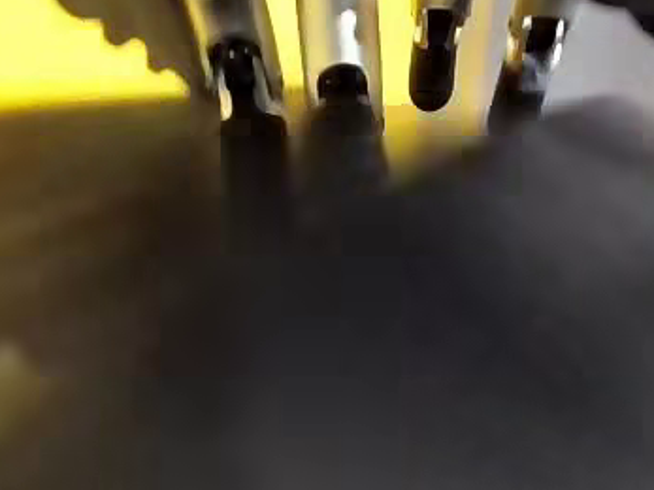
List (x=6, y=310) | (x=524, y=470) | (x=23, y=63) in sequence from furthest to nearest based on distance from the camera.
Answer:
1. (x=23, y=63)
2. (x=6, y=310)
3. (x=524, y=470)

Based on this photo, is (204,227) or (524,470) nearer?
(524,470)

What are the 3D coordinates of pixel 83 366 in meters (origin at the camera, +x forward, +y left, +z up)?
(0.074, 0.029, -0.015)

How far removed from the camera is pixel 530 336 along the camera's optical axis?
0.074 metres

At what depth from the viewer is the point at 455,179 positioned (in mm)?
96

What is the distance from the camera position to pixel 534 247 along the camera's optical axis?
0.085 meters

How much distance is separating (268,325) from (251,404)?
1.1cm

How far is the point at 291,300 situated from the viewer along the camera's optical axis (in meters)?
0.078

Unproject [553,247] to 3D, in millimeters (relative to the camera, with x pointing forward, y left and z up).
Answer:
(85, -36, 0)

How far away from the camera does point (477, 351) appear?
0.072 m

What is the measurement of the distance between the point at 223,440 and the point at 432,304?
0.103 ft

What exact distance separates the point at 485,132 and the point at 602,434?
6.2cm

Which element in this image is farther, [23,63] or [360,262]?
[23,63]

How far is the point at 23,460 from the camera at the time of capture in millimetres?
67

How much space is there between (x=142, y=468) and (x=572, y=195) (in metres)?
0.076

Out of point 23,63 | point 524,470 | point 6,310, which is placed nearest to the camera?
point 524,470

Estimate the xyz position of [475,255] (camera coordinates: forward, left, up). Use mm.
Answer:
(84, -23, -2)

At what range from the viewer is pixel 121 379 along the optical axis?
0.072m

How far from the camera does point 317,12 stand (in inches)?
3.72

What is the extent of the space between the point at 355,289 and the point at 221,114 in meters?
0.050

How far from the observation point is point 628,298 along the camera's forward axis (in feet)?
0.257
